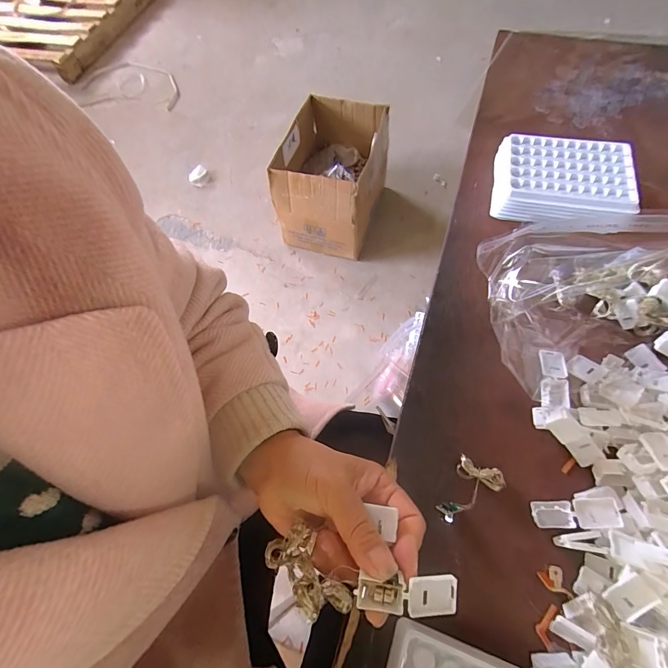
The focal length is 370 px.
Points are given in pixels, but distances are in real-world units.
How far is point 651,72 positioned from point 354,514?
696 millimetres

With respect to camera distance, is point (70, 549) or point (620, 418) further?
point (620, 418)

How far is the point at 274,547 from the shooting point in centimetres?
25.3

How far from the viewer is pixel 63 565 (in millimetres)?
165

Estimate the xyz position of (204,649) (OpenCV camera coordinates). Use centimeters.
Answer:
(-10.8, 26.3, 30.7)

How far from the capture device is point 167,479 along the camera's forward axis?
0.768 ft

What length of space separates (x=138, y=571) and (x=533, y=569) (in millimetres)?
262

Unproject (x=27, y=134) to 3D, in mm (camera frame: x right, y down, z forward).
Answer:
(-145, -94, 173)

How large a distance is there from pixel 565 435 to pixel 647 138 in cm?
41.5

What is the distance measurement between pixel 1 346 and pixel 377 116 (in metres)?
1.240

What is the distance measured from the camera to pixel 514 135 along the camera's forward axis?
0.404m

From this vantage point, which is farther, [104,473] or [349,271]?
[349,271]

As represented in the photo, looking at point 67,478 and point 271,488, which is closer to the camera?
point 67,478

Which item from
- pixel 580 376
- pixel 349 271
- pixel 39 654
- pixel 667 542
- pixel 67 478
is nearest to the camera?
pixel 39 654

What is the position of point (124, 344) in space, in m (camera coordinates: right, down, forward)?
(-0.118, 0.006, 0.207)

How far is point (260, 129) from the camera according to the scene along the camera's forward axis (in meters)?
1.610

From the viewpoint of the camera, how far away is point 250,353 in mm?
332

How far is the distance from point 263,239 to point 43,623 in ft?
4.211

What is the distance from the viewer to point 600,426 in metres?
0.288

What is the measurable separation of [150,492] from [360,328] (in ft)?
3.147

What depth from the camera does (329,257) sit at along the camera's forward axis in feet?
4.167

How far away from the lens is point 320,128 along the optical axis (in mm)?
1269

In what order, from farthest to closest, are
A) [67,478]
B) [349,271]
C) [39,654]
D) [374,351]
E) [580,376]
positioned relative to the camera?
[349,271]
[374,351]
[580,376]
[67,478]
[39,654]
